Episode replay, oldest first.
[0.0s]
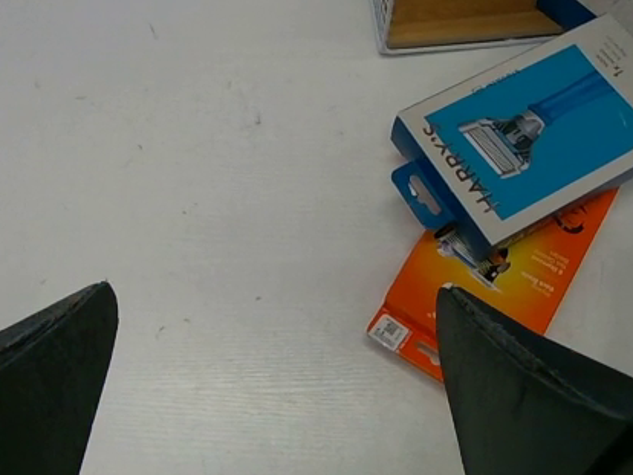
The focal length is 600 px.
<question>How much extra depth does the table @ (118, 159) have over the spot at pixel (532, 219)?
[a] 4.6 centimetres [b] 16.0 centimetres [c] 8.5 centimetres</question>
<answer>c</answer>
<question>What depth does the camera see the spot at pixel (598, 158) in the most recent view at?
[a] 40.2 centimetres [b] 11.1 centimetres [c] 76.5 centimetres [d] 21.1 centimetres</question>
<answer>a</answer>
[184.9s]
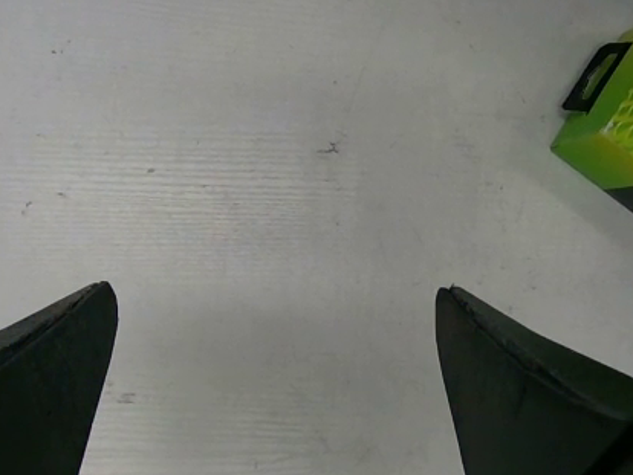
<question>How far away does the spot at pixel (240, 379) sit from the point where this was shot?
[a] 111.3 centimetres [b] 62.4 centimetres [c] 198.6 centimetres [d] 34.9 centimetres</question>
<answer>d</answer>
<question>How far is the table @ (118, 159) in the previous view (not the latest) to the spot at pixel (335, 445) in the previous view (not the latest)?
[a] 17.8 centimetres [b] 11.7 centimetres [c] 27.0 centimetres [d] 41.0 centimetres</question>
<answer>c</answer>
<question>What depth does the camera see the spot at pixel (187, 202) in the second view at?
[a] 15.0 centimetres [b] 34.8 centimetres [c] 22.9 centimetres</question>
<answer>b</answer>
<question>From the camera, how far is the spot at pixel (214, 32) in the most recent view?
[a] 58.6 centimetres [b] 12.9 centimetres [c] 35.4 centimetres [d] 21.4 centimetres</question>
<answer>c</answer>
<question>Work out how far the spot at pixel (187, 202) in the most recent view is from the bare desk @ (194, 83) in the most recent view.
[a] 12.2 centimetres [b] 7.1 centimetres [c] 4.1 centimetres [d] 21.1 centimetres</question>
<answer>b</answer>
